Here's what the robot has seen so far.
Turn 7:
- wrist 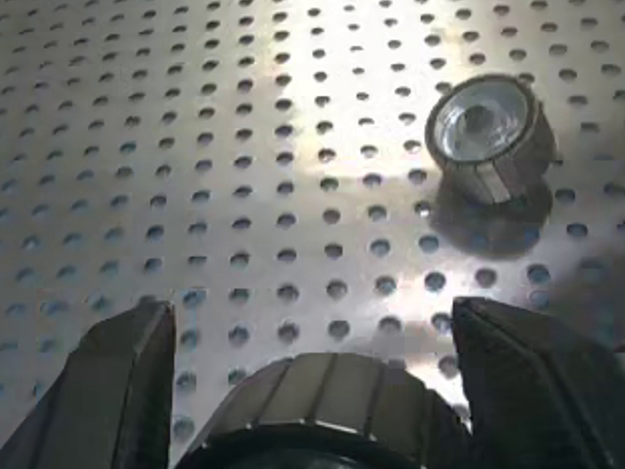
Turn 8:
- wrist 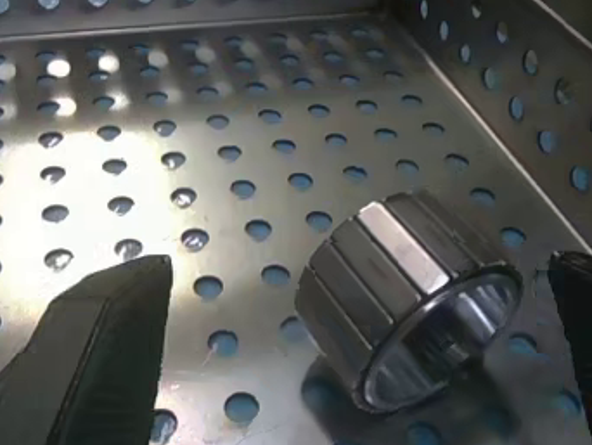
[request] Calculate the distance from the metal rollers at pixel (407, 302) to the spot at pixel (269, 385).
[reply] Around 36 millimetres.
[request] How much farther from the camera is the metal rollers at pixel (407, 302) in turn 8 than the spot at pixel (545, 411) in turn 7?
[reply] 31 millimetres.
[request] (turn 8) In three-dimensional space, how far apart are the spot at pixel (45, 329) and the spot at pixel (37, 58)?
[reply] Around 153 millimetres.
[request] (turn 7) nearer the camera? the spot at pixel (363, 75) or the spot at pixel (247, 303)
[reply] The spot at pixel (247, 303).
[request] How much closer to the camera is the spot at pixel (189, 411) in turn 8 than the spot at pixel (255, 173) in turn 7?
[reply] 156 millimetres.
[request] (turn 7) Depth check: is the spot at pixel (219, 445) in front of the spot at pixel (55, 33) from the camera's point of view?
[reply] Yes.
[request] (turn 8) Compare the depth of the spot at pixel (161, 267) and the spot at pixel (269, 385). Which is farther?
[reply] The spot at pixel (269, 385).
